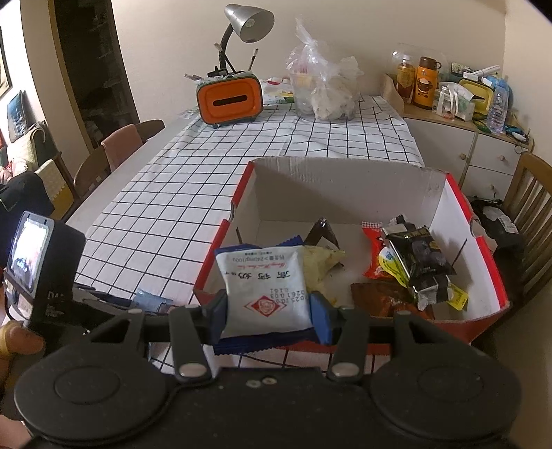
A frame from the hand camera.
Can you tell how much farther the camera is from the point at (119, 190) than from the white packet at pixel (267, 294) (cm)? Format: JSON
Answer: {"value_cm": 40.4}
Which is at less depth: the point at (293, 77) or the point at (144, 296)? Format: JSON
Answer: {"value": "point at (144, 296)"}
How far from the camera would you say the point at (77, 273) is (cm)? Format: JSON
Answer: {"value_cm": 35.5}
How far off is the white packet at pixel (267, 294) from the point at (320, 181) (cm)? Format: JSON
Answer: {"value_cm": 24.3}
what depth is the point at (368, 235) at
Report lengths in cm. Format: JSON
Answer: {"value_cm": 34.2}
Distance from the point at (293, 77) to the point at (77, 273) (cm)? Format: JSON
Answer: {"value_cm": 71.0}
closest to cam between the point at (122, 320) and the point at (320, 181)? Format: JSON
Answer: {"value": "point at (122, 320)"}
